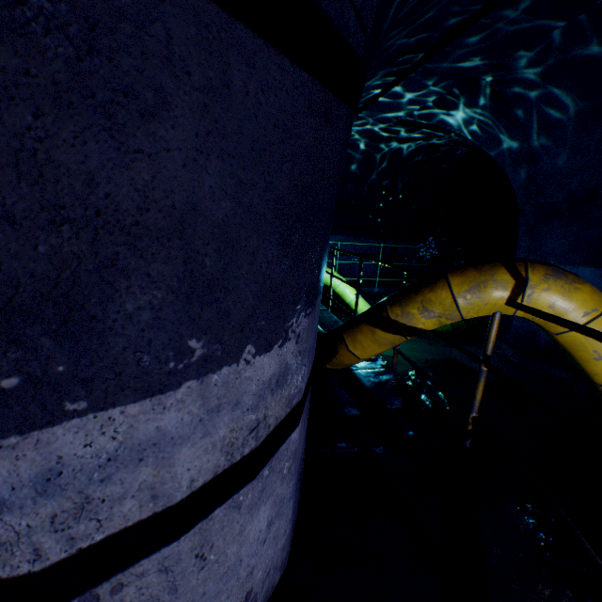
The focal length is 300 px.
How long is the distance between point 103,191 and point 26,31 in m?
0.20

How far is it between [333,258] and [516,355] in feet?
12.3

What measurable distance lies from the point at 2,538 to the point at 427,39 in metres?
4.99

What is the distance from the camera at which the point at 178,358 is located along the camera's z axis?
0.68 meters

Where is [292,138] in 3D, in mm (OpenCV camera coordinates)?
(-23, -412, 764)

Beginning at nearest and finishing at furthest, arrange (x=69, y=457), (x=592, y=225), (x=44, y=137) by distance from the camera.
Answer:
1. (x=44, y=137)
2. (x=69, y=457)
3. (x=592, y=225)

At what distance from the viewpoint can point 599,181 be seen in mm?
4137

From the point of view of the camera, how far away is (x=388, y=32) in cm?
262

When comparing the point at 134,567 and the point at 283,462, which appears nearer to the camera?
the point at 134,567

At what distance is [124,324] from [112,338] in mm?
34

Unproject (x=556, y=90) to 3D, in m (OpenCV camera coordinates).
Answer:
(3.31, -2.72, 3.90)

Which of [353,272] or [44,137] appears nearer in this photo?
[44,137]

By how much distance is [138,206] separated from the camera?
1.77ft

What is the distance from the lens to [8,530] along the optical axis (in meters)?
0.57

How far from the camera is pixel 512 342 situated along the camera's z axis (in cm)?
562

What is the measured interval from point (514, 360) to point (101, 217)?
661cm

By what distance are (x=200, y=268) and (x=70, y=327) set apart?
0.26m

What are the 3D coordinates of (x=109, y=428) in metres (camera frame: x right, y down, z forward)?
(-0.40, 0.26, 0.62)

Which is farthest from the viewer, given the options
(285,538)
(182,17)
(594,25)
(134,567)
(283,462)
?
(594,25)

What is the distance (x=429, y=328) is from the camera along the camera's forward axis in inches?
94.7

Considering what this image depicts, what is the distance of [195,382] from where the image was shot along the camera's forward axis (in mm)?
732

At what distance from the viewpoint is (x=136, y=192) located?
21.0 inches
